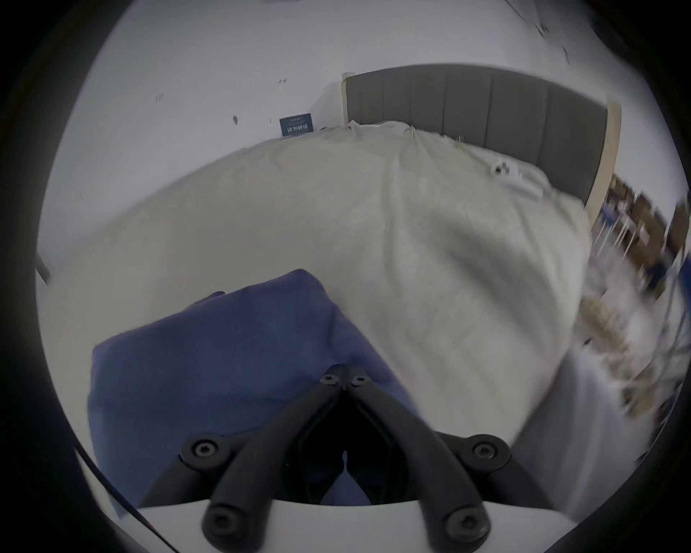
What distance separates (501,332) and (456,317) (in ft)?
0.14

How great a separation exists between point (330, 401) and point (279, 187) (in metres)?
0.30

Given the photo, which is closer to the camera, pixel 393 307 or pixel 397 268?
pixel 393 307

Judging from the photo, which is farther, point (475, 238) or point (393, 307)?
point (475, 238)

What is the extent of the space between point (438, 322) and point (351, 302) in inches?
2.56

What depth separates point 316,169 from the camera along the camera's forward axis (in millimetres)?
324

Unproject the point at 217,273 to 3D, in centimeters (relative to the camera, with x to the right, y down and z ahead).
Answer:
(-12.3, -0.4, 17.0)

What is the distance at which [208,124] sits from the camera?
24.91 inches

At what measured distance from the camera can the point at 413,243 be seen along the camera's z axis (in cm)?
19.0

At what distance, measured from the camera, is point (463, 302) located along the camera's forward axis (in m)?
0.14

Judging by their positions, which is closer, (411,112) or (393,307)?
(393,307)

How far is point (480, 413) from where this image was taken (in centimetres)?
9.1

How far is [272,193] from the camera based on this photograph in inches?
10.63

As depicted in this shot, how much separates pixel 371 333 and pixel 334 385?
2.13 inches

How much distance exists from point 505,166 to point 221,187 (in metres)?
0.58

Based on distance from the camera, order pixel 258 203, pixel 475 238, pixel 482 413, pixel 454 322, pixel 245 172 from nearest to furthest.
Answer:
pixel 482 413, pixel 454 322, pixel 475 238, pixel 258 203, pixel 245 172

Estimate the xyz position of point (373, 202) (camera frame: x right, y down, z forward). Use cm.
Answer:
(3.3, -9.3, 24.1)

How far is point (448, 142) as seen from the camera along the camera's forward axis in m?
0.44

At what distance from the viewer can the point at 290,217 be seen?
0.23 metres

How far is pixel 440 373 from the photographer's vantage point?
0.11 metres

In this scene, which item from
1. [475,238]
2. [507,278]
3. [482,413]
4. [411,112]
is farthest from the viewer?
[411,112]

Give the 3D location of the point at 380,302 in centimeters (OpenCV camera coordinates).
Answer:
(2.5, 1.9, 14.8)

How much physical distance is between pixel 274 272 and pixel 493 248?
0.729 feet
